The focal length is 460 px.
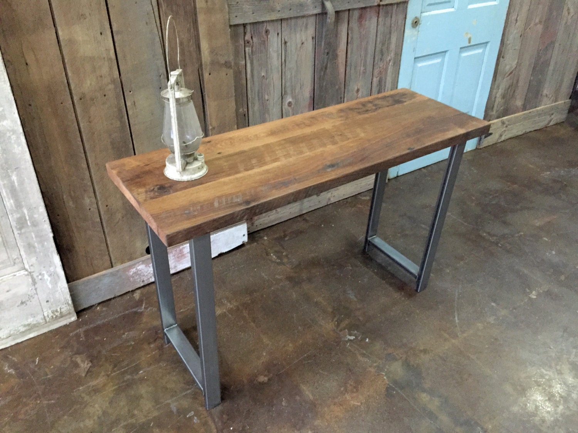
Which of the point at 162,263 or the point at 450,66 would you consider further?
the point at 450,66

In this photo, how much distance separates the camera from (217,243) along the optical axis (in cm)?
228

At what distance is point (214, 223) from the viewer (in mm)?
1193

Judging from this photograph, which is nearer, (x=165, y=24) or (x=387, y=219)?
(x=165, y=24)

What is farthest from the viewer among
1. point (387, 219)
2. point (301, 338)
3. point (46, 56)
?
point (387, 219)

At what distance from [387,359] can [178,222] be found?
41.8 inches

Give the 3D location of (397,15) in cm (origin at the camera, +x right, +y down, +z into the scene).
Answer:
(57, -105, 241)

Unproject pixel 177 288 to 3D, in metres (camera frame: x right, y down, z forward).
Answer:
(-0.52, 0.33, 2.13)

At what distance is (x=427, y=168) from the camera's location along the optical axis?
3.14 m

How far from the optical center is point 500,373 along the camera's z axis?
174 cm

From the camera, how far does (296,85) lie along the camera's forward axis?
2.26m

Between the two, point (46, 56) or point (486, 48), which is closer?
point (46, 56)

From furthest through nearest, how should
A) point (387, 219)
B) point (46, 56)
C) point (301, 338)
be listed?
point (387, 219) > point (301, 338) > point (46, 56)

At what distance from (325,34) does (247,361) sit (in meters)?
1.54

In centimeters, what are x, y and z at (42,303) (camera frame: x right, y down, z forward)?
(-99, 35, 185)

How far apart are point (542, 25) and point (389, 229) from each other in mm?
1922

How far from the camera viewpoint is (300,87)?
2271mm

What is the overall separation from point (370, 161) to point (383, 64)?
1.27 m

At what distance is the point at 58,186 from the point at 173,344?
744 mm

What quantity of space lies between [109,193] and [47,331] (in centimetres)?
63

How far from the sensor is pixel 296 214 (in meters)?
2.61

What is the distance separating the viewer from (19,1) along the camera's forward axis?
1434 mm

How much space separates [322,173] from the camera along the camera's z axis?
4.55ft
